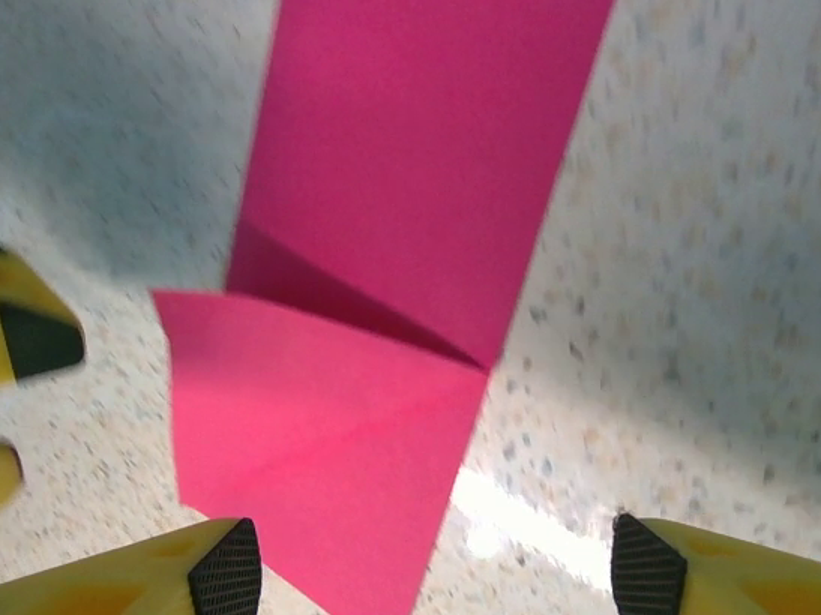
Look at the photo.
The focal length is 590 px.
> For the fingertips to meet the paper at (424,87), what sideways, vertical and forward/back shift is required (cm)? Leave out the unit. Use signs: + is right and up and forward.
(-0.3, 6.2, 9.3)
